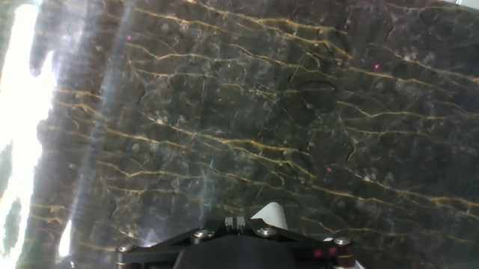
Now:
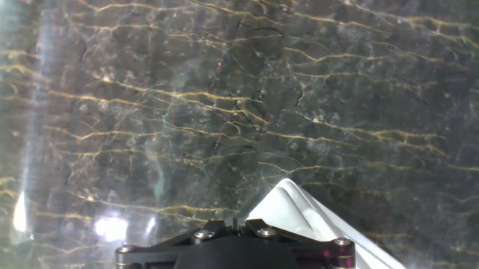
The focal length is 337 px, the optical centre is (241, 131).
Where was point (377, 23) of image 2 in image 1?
[440, 81]
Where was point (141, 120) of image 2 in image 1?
[187, 163]
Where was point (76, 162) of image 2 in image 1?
[122, 198]
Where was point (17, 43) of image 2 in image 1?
[84, 85]
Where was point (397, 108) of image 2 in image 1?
[460, 174]
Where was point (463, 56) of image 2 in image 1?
out of view
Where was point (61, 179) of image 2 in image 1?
[107, 213]
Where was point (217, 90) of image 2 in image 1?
[264, 139]
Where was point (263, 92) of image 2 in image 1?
[311, 144]
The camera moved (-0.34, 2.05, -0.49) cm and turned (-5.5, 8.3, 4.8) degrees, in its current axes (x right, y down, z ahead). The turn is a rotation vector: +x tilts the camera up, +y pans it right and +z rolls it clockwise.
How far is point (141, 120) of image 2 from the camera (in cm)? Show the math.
Same point in image 1: (187, 163)
Lens distortion: small
Corrected for the turn = (187, 163) rotated by (5.5, -8.3, -4.8) degrees = (137, 138)
Disparity in y = 138 - 120 = 18 px
Pixels from centre = 138 - 131 = 7 px
Depth = (focal length * move down - pixels from centre * move ahead) / disparity = (337 * 2.05 - 7 * (-0.49)) / 18 = (690.85 - (-3.43)) / 18 = 694.28 / 18 = 38.6 cm
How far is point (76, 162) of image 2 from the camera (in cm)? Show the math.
Same point in image 1: (122, 198)
Lens distortion: small
Corrected for the turn = (122, 198) rotated by (5.5, -8.3, -4.8) degrees = (71, 180)
Disparity in y = 180 - 162 = 18 px
Pixels from centre = 180 - 131 = 49 px
Depth = (focal length * move down - pixels from centre * move ahead) / disparity = (337 * 2.05 - 49 * (-0.49)) / 18 = (690.85 - (-24.01)) / 18 = 714.86 / 18 = 39.7 cm
